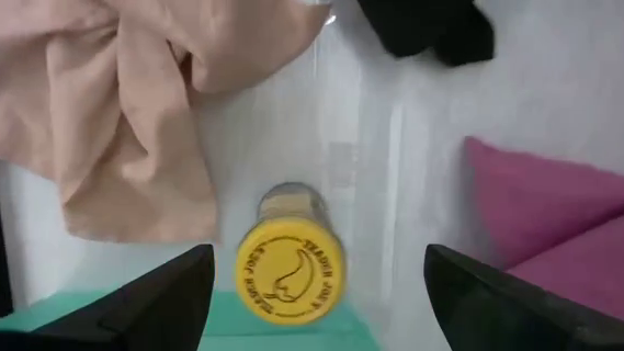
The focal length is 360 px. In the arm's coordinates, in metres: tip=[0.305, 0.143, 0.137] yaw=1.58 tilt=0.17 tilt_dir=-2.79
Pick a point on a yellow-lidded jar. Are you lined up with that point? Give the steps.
Yellow-lidded jar: at (288, 267)
Spot straight below the gripper: (321, 231)
Offset right in the picture ≈ -0.014 m
Offset up in the picture ≈ -0.015 m
Picture right, in the arm's axes = (cos(yaw), sin(yaw)) = (cos(1.58), sin(1.58)) = (-0.009, 1.000)
Picture up, in the arm's axes = (-sin(yaw), cos(yaw)) = (-1.000, -0.009)
Move = offset right * picture right + offset up * picture up = -0.014 * (-0.009, 1.000) + (-0.015) * (-1.000, -0.009) = (0.015, -0.014) m
Target = tip + move = (0.305, 0.143) + (0.015, -0.014) = (0.320, 0.129) m
Distance to move = sqrt(0.015^2 + (-0.014)^2) = 0.021 m
Lined up (within 0.02 m)? 0.021 >= 0.02, so no
